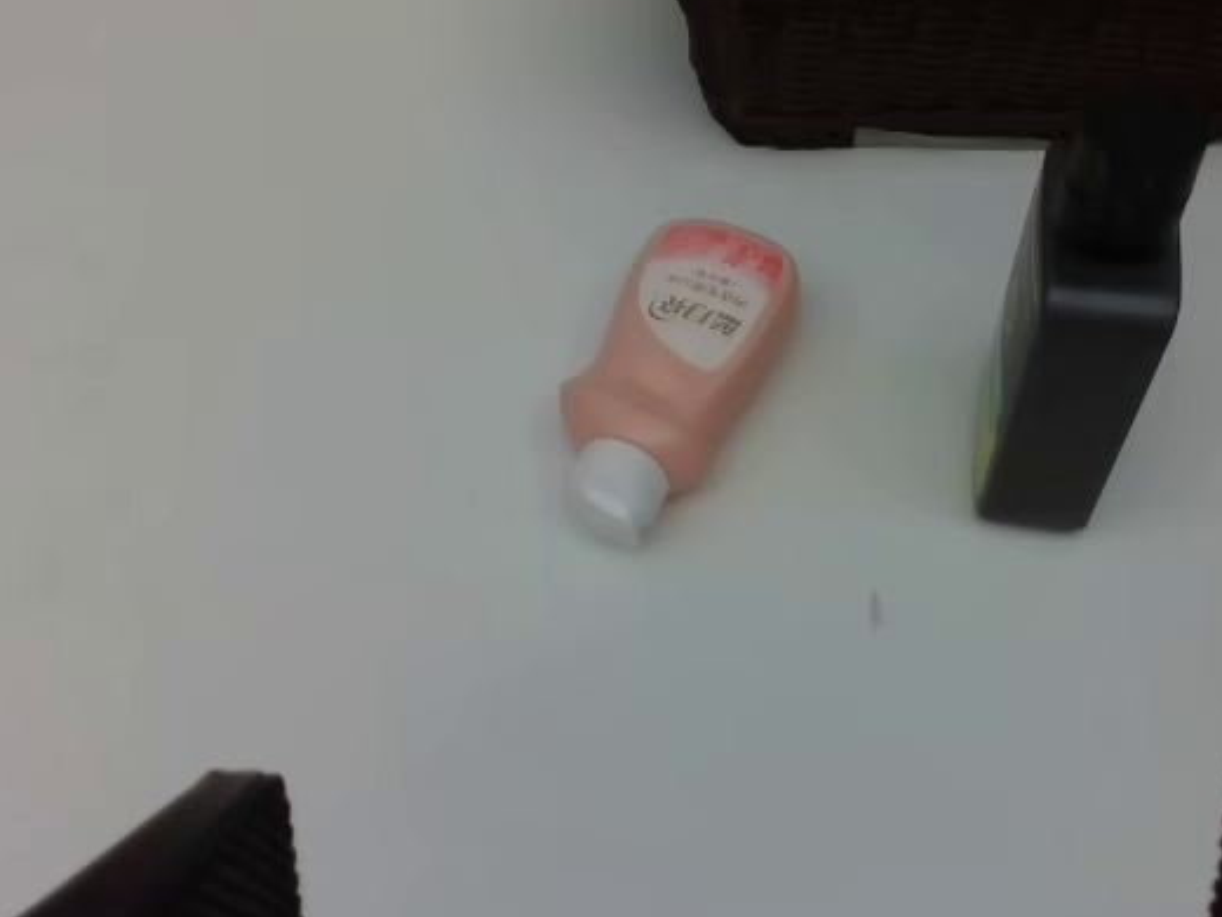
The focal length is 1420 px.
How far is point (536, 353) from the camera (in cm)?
46.8
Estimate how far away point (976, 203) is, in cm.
51.5
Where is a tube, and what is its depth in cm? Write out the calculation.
Position in the image: (680, 370)
Opposite edges: (601, 341), (740, 420)
Apparent size = √((740 − 601)² + (420 − 341)²) = 160 px
Real size ≈ 4.9 cm
Depth = focal length × real size / apparent size = 1420 × 4.9 / 160 = 43.5 cm
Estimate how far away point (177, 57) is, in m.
0.543
